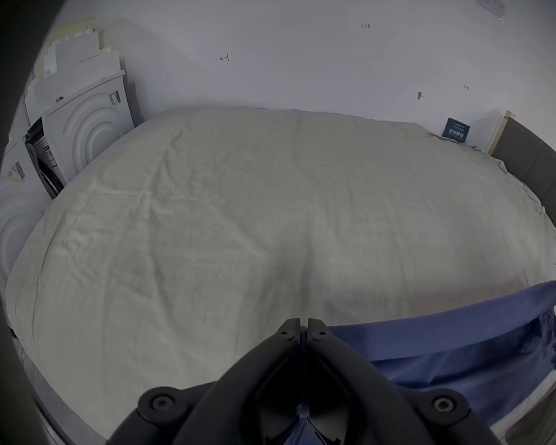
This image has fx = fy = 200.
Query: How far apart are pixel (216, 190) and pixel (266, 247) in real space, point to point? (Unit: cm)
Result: I'd say 17.8 centimeters.
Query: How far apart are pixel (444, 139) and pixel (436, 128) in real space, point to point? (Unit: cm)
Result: I'd say 10.8 centimeters.
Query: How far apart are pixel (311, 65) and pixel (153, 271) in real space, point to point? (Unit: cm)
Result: I'd say 99.2 centimeters.
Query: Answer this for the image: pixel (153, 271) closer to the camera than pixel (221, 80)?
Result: yes
